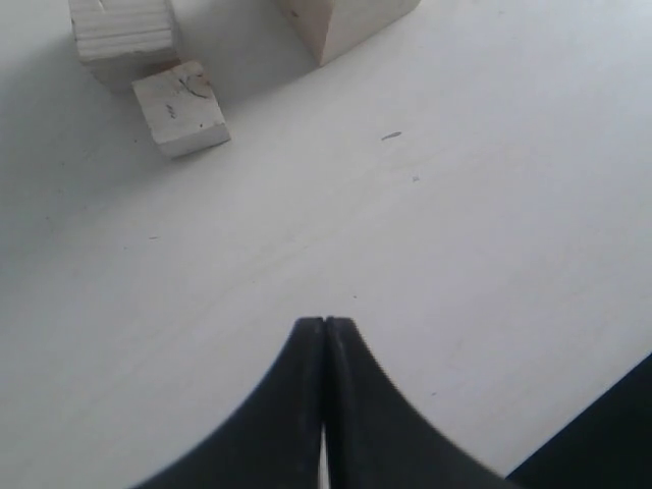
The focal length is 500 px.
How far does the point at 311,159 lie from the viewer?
1.064 ft

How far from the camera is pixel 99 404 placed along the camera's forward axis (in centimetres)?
30.1

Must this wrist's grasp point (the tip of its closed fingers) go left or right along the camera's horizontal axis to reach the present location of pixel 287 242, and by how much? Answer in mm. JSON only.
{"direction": "left", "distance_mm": 25}

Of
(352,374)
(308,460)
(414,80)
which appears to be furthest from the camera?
(414,80)

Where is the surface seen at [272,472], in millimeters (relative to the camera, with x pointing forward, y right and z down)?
(61, -6, 30)

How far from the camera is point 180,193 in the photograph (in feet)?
1.03

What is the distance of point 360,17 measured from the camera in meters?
0.29

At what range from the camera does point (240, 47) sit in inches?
12.84

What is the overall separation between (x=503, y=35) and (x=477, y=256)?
0.15 m

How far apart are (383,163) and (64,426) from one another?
9.86 inches

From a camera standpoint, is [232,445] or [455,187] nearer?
[232,445]

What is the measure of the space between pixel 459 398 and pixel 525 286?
0.274 feet

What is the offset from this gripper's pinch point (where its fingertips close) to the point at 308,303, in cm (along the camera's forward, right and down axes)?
(19.7, -1.2, 2.0)

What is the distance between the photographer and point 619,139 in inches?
13.54

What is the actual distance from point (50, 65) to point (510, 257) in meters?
0.32

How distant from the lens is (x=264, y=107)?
1.064 feet

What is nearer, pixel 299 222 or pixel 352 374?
pixel 352 374

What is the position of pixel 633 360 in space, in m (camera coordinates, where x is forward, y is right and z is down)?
(0.331, 0.202, 0.091)

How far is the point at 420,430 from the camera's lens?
0.239 ft

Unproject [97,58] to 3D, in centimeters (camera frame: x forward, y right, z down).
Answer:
(26.9, -12.1, -8.7)

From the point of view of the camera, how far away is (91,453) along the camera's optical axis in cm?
29.8

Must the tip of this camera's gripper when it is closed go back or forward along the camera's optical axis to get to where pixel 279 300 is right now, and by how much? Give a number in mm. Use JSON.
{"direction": "forward", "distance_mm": 195}

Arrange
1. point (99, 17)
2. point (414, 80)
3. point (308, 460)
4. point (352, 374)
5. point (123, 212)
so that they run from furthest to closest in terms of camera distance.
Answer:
point (414, 80), point (123, 212), point (99, 17), point (352, 374), point (308, 460)

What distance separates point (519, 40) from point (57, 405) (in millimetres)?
374

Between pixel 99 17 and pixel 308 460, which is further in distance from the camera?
pixel 99 17

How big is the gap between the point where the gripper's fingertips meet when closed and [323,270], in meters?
0.20

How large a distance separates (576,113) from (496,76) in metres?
0.06
